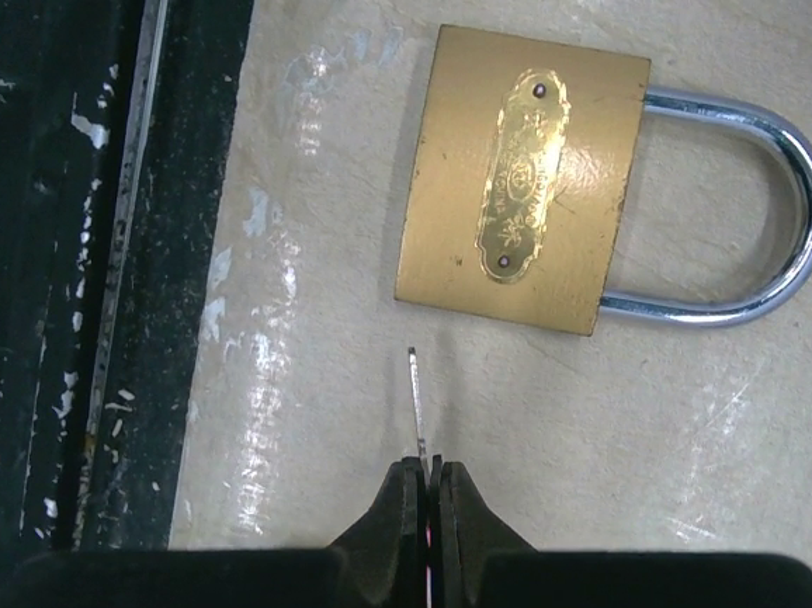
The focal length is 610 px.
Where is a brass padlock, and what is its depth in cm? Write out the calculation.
Position in the image: (538, 104)
Opposite edges: (601, 310), (645, 59)
Apparent size = √((645 − 601)² + (310 − 59)²) = 255 px
Real size ≈ 6.0 cm
Distance from the camera = focal length × real size / apparent size = 610 × 6.0 / 255 = 14.4 cm
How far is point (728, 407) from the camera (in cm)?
16.1
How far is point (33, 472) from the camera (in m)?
0.178
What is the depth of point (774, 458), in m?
0.162
